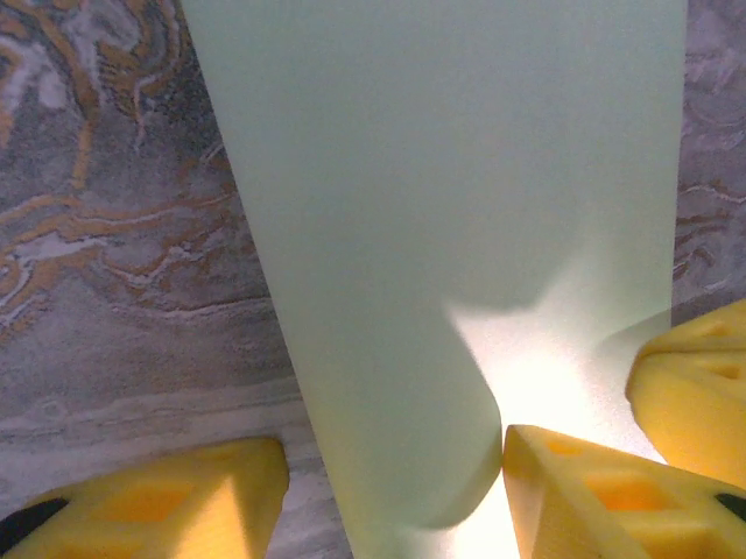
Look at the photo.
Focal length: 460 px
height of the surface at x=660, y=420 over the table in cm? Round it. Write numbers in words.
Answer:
two centimetres
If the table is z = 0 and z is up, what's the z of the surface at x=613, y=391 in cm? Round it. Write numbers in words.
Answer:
zero centimetres
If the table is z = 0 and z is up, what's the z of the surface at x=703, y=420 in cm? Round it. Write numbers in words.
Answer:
three centimetres
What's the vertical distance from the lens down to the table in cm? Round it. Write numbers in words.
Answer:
eight centimetres
